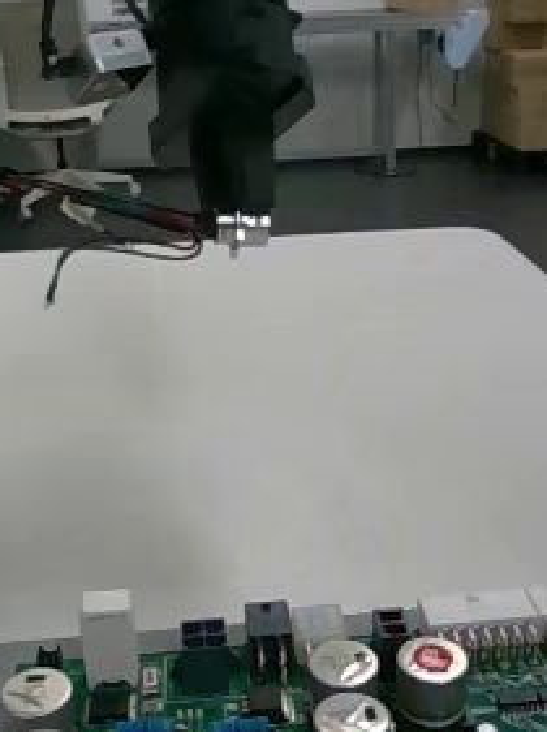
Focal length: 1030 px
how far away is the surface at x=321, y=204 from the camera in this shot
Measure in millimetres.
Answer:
4700 mm
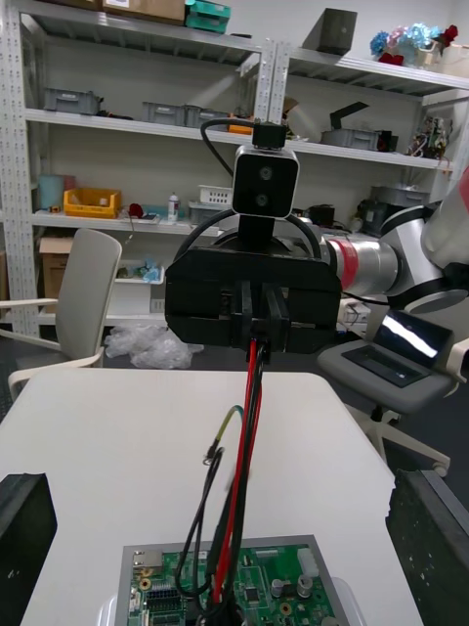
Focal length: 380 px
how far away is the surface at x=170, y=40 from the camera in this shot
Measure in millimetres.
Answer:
2122 mm
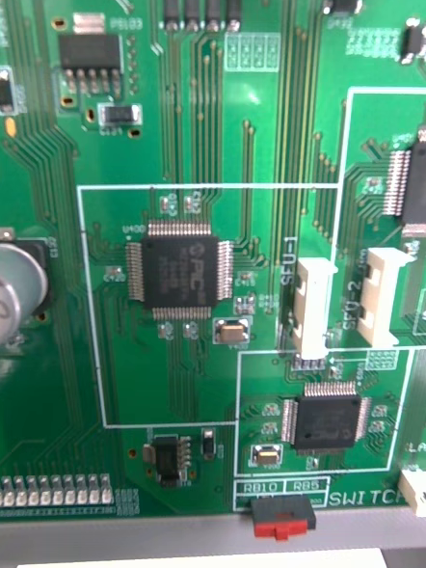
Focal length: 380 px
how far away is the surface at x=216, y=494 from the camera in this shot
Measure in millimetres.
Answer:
64 mm
